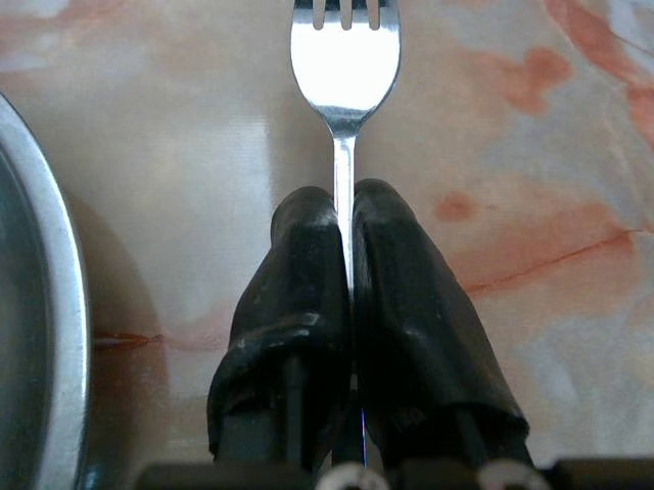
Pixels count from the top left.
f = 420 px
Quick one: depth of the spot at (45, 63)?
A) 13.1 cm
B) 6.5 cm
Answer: A) 13.1 cm
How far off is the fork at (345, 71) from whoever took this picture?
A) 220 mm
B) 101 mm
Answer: B) 101 mm
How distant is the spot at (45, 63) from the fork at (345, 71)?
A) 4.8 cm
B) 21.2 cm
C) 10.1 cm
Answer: C) 10.1 cm
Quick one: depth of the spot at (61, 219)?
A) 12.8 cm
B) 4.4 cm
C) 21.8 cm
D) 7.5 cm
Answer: D) 7.5 cm
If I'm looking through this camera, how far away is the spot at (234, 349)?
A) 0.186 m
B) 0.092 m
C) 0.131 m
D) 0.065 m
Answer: D) 0.065 m
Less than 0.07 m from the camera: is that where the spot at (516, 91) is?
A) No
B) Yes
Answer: A) No
